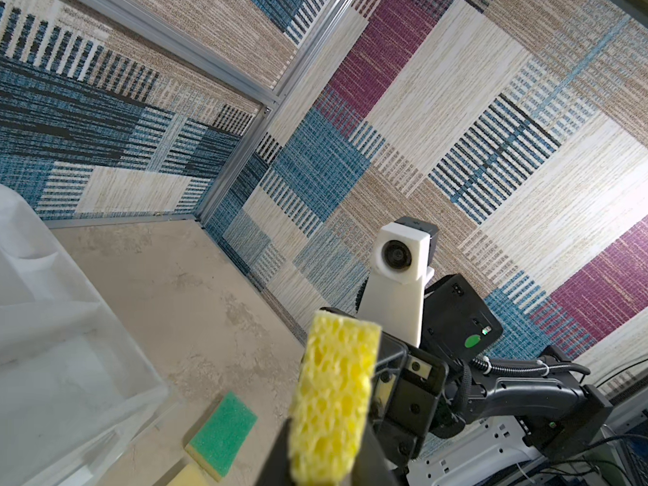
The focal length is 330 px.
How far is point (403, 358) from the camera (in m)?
0.208
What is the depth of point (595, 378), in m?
0.724
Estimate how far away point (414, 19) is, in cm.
72.5
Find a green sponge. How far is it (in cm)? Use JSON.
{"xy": [214, 446], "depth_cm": 49.5}
